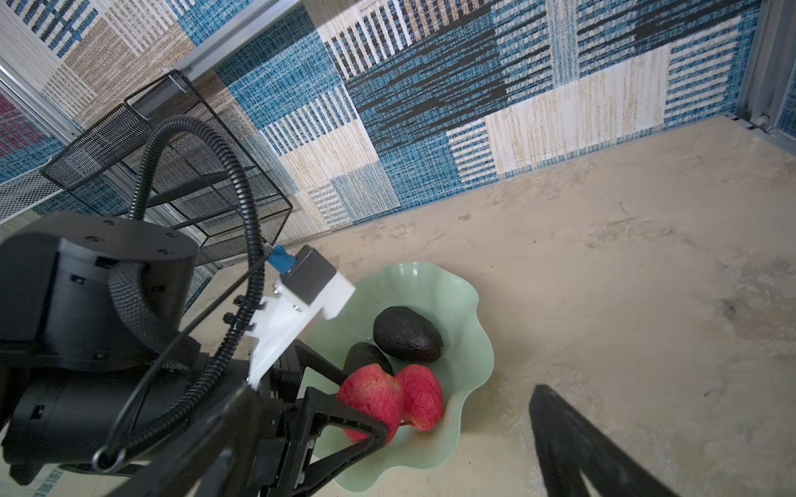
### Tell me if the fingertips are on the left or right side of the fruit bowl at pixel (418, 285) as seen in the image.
left

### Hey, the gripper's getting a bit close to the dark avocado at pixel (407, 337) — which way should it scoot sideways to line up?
right

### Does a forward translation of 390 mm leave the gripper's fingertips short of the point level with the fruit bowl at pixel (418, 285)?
No

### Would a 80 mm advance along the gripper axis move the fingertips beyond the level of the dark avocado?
No

